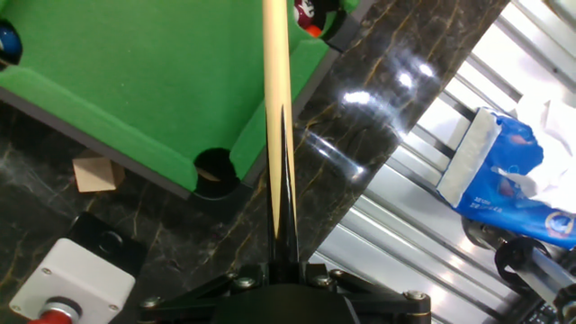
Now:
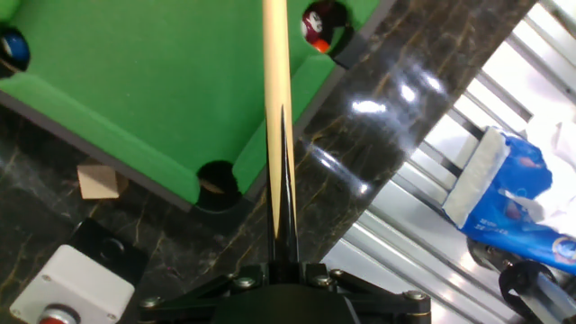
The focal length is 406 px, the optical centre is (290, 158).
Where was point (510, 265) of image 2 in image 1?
[505, 242]
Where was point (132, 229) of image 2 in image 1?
[130, 221]
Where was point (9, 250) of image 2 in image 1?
[6, 248]
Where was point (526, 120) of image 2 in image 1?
[516, 100]
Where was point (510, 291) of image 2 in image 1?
[506, 267]
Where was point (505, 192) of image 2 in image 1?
[498, 169]
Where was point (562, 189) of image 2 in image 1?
[553, 163]
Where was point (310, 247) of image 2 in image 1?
[308, 233]
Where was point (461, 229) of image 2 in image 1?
[456, 208]
